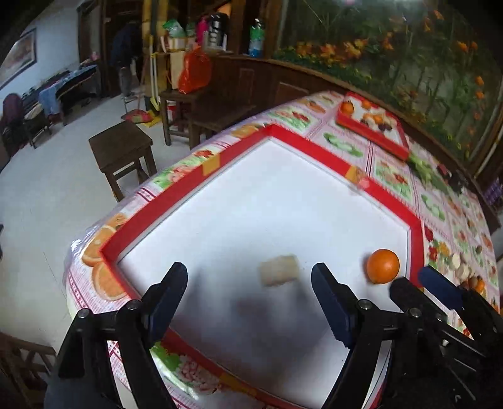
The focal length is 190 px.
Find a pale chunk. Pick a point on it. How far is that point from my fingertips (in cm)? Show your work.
Where the fingertips would meet: pixel (248, 263), depth ~ 13.1 cm
Pale chunk: pixel (278, 270), depth ~ 14.4 cm
Ahead = object depth - fingertip depth = 14.4 - 13.1 = 1.3 cm
Right of the fingertips ~ 2.3 cm
Down from the fingertips ~ 0.9 cm
Straight-line distance = sqrt(ahead**2 + right**2 + down**2) = sqrt(1.3**2 + 2.3**2 + 0.9**2) = 2.8 cm
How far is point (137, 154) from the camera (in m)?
0.650
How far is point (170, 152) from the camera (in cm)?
132.3
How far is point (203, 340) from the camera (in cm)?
10.6
